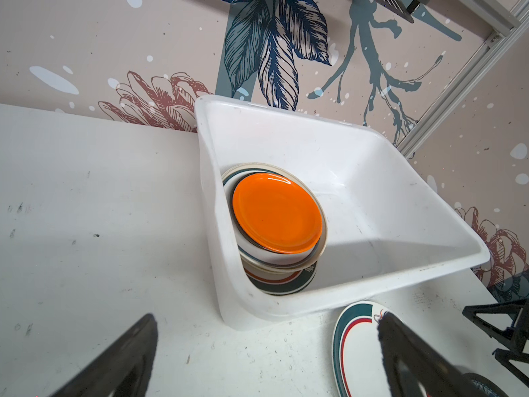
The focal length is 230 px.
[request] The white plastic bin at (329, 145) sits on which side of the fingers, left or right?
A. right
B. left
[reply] A. right
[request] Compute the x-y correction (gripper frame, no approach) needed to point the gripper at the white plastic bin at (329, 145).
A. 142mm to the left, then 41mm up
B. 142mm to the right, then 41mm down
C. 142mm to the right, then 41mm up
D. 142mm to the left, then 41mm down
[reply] B. 142mm to the right, then 41mm down
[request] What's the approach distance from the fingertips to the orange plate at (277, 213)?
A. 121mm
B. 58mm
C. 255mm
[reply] C. 255mm
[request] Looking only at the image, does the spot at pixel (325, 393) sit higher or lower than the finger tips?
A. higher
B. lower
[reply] B. lower
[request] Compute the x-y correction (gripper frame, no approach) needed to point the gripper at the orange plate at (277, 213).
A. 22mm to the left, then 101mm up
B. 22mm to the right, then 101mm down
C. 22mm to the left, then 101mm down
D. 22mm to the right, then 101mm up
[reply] B. 22mm to the right, then 101mm down
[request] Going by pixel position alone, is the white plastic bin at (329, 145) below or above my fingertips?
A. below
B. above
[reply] B. above
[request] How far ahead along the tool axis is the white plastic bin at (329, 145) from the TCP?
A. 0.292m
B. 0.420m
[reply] B. 0.420m
